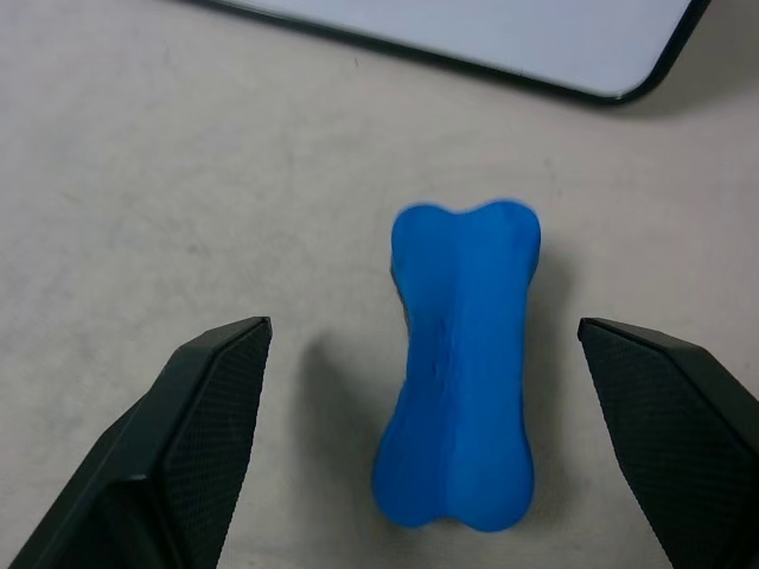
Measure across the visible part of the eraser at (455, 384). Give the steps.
Real size ≈ 6.4 cm
Edge pixels: (452, 518), (460, 211)
Apparent size = √((460 − 452)² + (518 − 211)²) = 307 px
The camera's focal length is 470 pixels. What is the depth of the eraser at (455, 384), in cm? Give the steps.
Distance from the camera = focal length × real size ÷ apparent size = 470 × 6.4 ÷ 307 = 9.8 cm
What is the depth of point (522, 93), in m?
0.145
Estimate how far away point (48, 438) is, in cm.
11.4
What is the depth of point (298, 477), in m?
0.104
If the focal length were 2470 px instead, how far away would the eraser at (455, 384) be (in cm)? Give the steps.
Distance from the camera = focal length × real size ÷ apparent size = 2470 × 6.4 ÷ 307 = 51.5 cm
